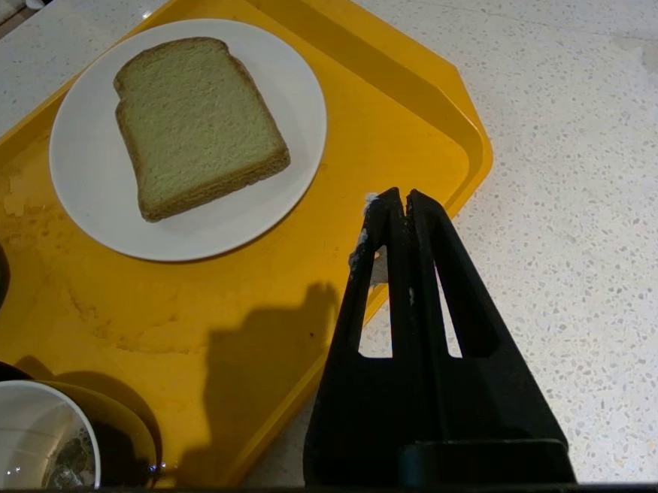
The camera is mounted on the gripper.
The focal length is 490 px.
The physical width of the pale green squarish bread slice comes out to 103 millimetres.
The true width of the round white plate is 209 millimetres.
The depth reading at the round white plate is 367 millimetres.
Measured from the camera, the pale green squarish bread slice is 361 millimetres away.
